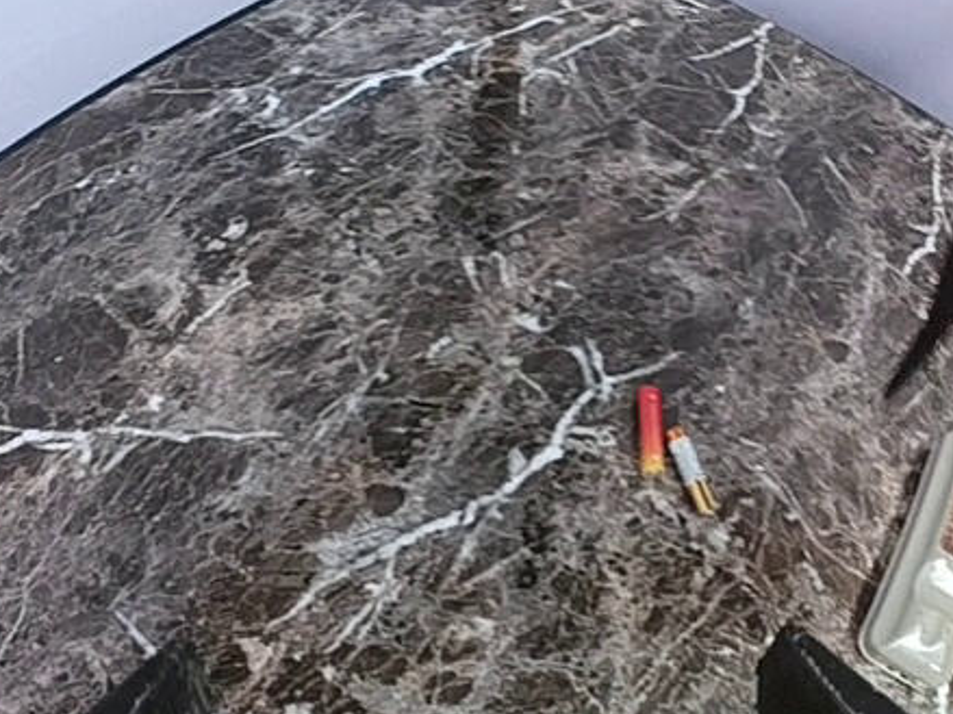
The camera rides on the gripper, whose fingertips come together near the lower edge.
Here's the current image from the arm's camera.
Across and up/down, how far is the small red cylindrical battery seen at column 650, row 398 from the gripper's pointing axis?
7.9 cm right, 9.5 cm down

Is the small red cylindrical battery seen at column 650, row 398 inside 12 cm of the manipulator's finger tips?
no

